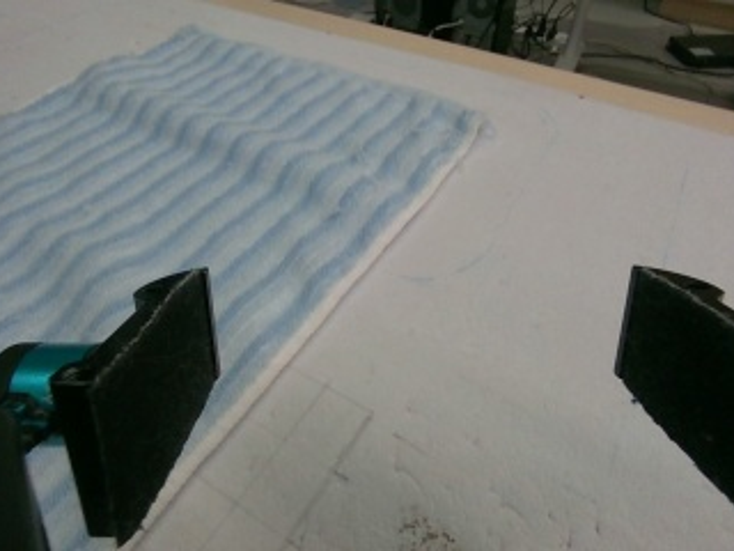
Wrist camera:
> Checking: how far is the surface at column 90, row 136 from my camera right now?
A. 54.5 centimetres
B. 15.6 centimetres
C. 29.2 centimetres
C
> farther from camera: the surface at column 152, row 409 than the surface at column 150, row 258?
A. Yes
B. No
B
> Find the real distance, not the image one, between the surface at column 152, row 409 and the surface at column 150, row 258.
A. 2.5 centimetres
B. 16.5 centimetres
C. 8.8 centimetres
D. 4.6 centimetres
B
